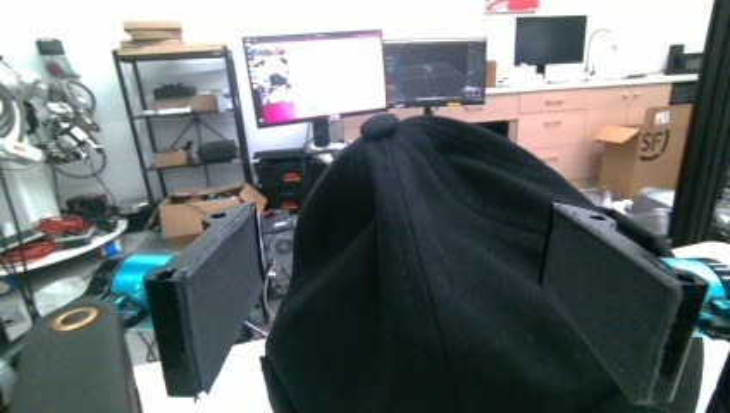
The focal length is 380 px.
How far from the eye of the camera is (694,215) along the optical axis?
120.3 cm

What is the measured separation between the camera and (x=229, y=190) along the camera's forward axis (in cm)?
259.4

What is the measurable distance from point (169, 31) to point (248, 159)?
992mm

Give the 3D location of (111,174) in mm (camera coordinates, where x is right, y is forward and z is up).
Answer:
(-1892, 2763, 235)

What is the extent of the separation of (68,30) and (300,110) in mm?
2087

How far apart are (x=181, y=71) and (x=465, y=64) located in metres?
2.098

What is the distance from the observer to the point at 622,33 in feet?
10.165

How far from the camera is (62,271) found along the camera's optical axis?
2.141 metres

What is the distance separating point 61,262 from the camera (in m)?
2.228

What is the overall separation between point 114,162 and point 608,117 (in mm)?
3740

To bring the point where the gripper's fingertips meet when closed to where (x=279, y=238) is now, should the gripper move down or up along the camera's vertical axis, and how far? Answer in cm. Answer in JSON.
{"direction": "down", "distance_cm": 13.4}

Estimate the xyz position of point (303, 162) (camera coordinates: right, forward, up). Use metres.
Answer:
(-0.443, 2.703, 0.315)

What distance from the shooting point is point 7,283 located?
1965mm

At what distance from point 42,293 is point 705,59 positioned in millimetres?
2921

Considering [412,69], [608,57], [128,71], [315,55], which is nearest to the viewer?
[315,55]

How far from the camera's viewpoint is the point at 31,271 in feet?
7.017

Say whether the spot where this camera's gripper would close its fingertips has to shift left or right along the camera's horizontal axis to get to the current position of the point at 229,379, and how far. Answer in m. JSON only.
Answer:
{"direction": "left", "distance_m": 0.152}

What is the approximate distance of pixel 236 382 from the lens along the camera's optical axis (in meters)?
0.387

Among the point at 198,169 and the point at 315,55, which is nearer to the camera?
the point at 315,55

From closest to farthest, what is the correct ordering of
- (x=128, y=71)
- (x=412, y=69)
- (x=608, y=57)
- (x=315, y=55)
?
(x=315, y=55) < (x=412, y=69) < (x=128, y=71) < (x=608, y=57)

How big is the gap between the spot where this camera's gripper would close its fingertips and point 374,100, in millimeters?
1679

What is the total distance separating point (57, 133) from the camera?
219.5cm

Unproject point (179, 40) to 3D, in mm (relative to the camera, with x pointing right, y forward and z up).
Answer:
(-1277, 2558, 1143)

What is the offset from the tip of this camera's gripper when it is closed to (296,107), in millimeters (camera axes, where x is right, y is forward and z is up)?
(-305, 1504, 435)

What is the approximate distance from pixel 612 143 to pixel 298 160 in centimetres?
227.7

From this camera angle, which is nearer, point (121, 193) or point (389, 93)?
point (389, 93)
